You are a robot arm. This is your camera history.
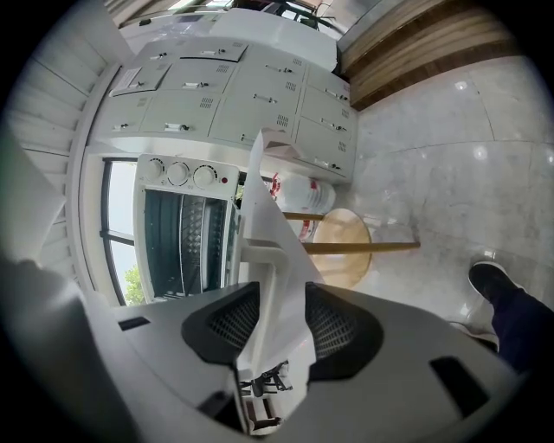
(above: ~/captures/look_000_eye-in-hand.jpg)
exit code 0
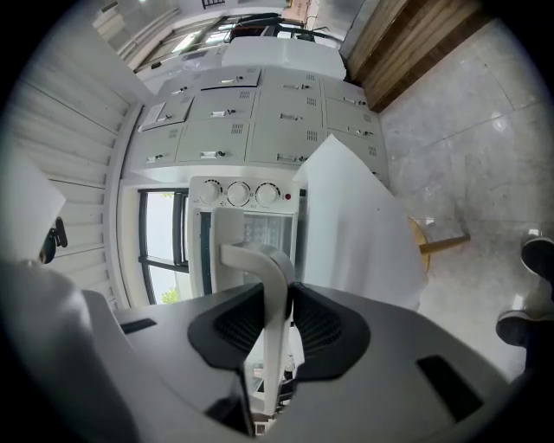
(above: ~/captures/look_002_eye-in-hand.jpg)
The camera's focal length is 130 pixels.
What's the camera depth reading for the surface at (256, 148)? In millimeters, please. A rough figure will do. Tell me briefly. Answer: Approximately 668 millimetres.
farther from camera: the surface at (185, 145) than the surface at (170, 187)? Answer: No.
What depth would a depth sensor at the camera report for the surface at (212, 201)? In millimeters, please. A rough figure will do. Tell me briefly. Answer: It's 261 millimetres away.
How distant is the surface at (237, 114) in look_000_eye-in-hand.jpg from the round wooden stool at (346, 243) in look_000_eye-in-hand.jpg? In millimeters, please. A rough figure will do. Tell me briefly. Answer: Roughly 809 millimetres.
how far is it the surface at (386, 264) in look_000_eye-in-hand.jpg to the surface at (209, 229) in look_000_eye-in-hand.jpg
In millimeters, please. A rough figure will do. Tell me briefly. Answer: roughly 859 millimetres
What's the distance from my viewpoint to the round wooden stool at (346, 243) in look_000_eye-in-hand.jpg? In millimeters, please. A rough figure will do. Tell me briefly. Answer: Roughly 370 millimetres from the viewpoint.
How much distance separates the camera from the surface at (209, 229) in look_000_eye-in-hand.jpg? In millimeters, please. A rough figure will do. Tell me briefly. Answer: Somewhere near 325 millimetres.
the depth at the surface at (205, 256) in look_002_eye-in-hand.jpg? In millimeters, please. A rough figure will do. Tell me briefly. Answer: Depth: 281 millimetres.
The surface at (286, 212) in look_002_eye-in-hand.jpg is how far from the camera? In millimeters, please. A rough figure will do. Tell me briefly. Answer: The depth is 284 millimetres.
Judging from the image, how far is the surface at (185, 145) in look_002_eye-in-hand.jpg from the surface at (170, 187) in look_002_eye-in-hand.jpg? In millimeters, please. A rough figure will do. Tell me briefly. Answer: My estimate is 925 millimetres.
